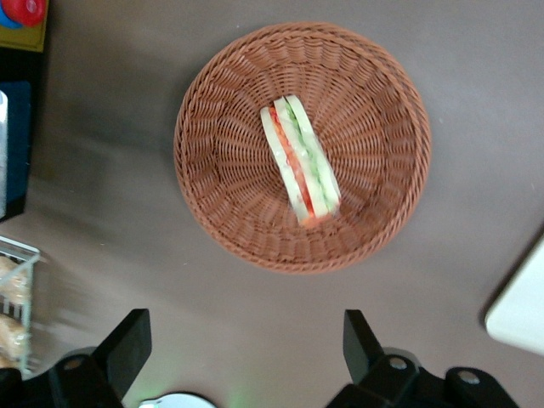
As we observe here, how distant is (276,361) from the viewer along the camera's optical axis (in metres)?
0.571

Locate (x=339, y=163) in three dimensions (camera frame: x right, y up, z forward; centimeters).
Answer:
(8.2, 5.6, 41.2)

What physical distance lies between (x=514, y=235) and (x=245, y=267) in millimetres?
377

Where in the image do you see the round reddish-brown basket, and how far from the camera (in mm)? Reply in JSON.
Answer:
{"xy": [213, 102], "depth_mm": 392}

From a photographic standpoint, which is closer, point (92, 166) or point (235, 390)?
point (92, 166)

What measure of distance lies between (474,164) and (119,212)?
49.4 centimetres

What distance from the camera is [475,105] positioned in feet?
1.267

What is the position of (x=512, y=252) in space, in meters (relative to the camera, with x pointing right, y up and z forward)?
(0.327, -0.060, 0.450)

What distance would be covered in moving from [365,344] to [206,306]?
1.522 ft

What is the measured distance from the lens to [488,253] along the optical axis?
0.455 metres

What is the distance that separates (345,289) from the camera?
50.1 cm

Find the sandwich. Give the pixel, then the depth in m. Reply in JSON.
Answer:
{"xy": [299, 161], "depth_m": 0.343}

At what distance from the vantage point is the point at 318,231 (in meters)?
0.455

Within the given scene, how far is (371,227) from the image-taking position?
1.362 ft

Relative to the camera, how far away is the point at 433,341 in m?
0.520

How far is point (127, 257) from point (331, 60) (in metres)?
0.414

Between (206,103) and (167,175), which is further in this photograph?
(167,175)

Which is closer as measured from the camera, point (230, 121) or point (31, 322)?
point (230, 121)

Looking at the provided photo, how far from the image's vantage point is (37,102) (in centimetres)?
42.9
